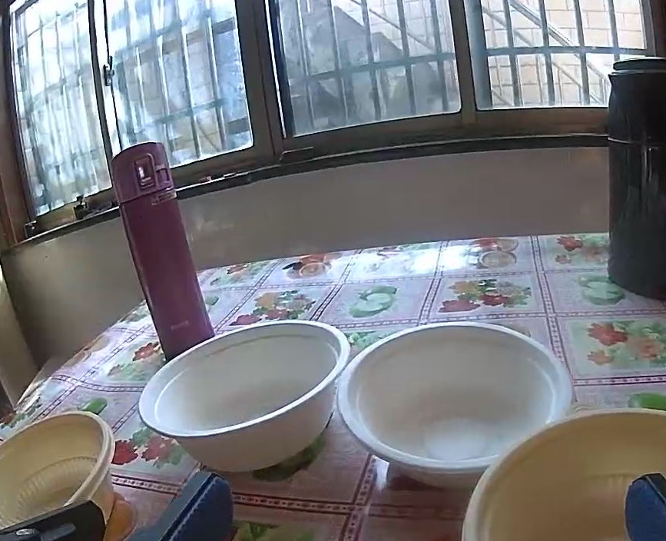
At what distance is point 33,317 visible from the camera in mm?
1831

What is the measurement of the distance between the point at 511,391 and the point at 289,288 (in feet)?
1.271

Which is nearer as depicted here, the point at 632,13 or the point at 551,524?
the point at 551,524

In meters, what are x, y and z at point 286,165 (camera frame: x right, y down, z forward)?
(-0.142, -0.305, 1.356)

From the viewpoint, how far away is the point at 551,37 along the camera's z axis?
126.1 centimetres

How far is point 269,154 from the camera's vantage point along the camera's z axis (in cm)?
150.6

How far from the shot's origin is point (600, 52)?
4.023 feet

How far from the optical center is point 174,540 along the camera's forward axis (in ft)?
0.267

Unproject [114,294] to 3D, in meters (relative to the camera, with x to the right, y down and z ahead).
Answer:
(-0.843, 0.065, 1.683)

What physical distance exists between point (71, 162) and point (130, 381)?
66.34 inches

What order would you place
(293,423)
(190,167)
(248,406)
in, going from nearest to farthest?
1. (293,423)
2. (248,406)
3. (190,167)

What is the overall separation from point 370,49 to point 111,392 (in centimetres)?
133.6

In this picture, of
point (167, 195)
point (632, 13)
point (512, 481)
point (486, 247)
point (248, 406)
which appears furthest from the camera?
point (632, 13)

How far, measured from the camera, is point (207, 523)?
95mm

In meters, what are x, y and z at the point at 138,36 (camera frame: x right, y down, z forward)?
(-0.760, -0.883, 1.518)

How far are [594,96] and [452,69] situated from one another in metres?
0.461

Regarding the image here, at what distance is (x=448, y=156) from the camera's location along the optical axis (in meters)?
1.205

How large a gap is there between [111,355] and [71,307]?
1474 millimetres

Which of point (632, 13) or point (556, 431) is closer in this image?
point (556, 431)

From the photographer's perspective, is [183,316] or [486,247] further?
[486,247]

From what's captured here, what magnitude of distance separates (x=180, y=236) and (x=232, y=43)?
4.026 feet

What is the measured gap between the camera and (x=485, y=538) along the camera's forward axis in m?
0.152

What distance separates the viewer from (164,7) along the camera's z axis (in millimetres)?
1463
